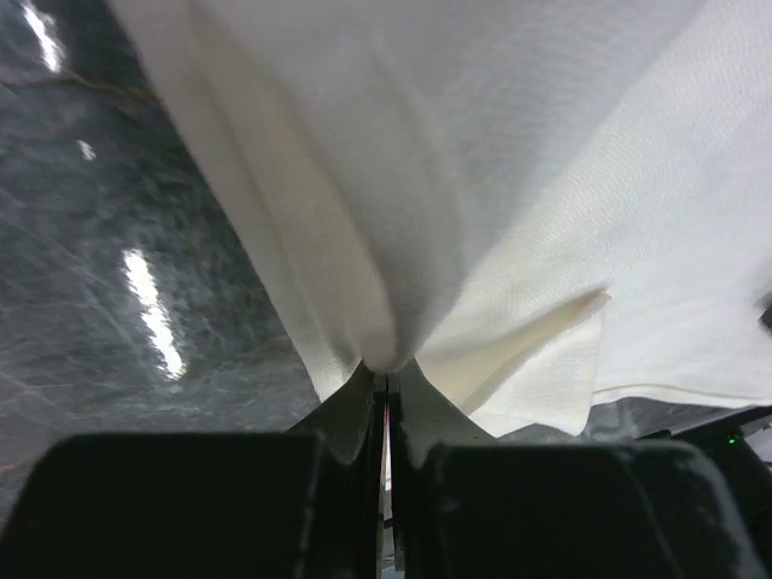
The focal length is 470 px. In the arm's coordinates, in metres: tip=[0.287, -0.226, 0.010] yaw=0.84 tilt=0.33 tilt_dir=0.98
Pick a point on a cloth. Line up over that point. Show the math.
Cloth: pixel (513, 193)
Going straight down, the gripper lands at: (385, 344)
Error right in the picture: about 0.033 m
Error up in the picture: about 0.053 m
Picture right, in the arm's axes = (cos(yaw), sin(yaw)) = (cos(0.84), sin(0.84)) = (0.667, 0.745)
Picture up, in the arm's axes = (-sin(yaw), cos(yaw)) = (-0.745, 0.667)
Move = error right * picture right + error up * picture up = 0.033 * (0.667, 0.745) + 0.053 * (-0.745, 0.667) = (-0.017, 0.060) m
Target = tip + move = (0.287, -0.226) + (-0.017, 0.060) = (0.270, -0.166) m
Length of the move = sqrt((-0.017)^2 + 0.060^2) = 0.062 m
Lined up already (within 0.02 m)? 0.062 >= 0.02, so no
